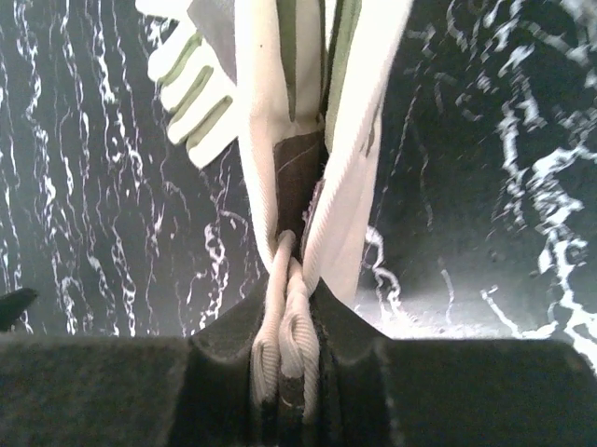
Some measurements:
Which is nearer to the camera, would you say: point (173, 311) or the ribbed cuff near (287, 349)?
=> ribbed cuff near (287, 349)
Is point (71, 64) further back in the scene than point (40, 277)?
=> no
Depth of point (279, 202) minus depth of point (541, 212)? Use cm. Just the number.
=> -13.1
